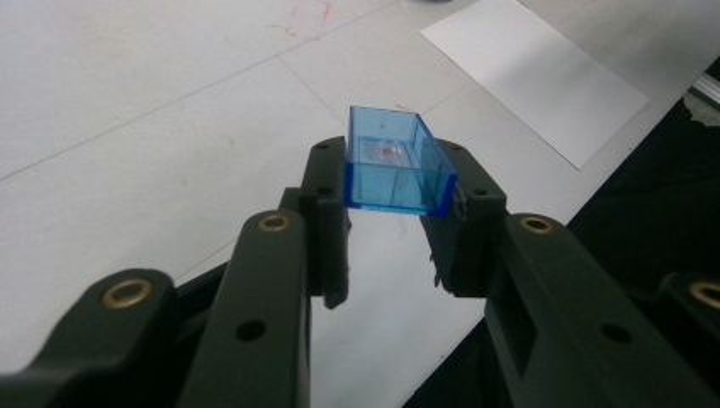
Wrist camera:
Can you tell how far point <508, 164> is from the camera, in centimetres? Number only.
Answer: 23.0
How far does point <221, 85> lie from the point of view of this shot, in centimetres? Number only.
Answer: 22.2
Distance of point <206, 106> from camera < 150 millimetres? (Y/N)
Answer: N.
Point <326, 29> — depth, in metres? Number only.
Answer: 0.259
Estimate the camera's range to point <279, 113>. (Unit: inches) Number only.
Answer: 8.6
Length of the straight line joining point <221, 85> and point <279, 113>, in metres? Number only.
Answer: 0.040
